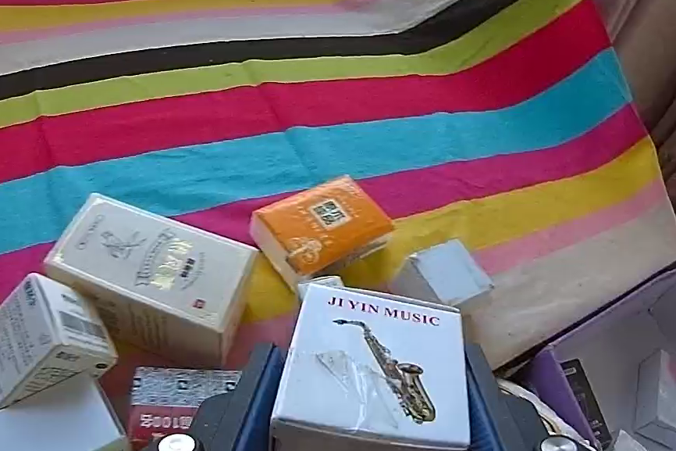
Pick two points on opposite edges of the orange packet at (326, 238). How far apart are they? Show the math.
Physical size ~ 5.2 cm
Edges: (302, 192), (342, 266)
Size in pixels = sqrt((342 - 302)**2 + (266 - 192)**2) = 84 px
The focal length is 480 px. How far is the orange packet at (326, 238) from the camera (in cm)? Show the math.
Depth = focal length * physical size / size in pixels = 480 * 5.2 / 84 = 29.7 cm
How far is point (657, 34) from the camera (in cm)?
76.4
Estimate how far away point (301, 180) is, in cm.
33.9
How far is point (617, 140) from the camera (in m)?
0.468
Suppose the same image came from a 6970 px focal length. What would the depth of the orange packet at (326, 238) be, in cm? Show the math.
Depth = focal length * physical size / size in pixels = 6970 * 5.2 / 84 = 431.5 cm
